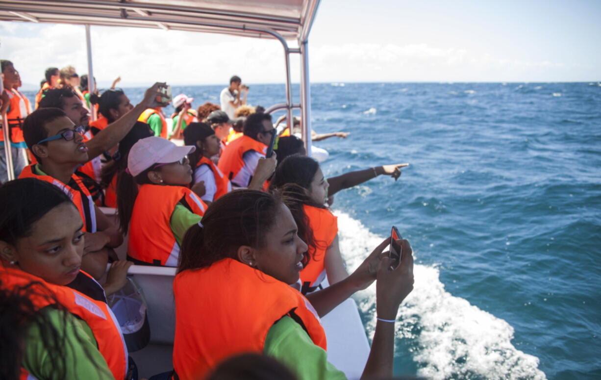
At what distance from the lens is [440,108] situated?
35062 millimetres

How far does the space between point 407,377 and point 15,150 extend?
18.2 feet

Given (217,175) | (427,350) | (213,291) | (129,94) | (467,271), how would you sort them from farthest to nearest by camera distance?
1. (129,94)
2. (467,271)
3. (427,350)
4. (217,175)
5. (213,291)

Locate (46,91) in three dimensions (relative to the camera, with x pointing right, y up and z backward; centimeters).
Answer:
(-208, 80, -356)

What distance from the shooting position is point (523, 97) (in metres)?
46.5

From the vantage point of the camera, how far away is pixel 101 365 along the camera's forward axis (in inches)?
46.5

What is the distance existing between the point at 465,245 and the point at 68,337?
25.1 feet

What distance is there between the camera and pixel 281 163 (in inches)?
105

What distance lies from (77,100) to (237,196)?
2.60 m

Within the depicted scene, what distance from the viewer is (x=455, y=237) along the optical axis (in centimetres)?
826

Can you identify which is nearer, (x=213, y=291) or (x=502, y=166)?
(x=213, y=291)

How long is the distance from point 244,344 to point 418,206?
929 cm

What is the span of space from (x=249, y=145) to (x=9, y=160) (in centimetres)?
222

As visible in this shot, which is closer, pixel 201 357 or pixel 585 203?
pixel 201 357

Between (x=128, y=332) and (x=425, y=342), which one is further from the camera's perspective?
(x=425, y=342)

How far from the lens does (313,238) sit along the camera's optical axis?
7.58 feet

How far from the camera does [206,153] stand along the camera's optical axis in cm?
396

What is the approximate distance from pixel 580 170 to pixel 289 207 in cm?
1323

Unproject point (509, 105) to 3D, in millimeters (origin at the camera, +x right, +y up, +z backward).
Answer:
(17830, 7249, -37156)

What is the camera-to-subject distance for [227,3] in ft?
11.0

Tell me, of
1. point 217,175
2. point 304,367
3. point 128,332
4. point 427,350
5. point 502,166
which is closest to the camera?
point 304,367

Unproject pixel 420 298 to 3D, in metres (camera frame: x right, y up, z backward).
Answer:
(1.56, -1.40, -5.64)

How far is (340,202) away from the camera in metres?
10.4
